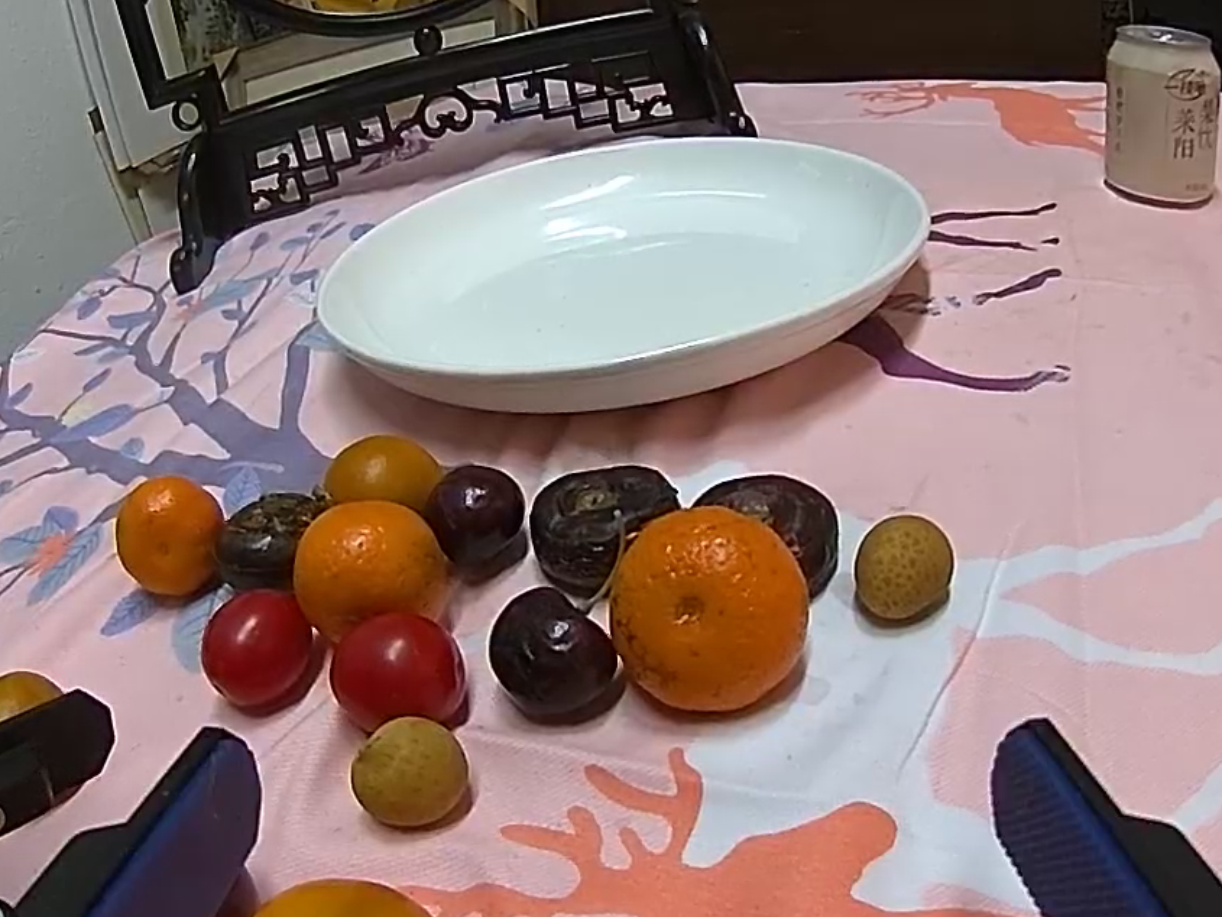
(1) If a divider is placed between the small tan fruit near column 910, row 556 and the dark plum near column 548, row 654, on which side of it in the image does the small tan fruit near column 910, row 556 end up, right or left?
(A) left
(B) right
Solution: B
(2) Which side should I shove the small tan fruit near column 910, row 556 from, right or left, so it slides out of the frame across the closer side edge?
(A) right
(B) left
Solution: B
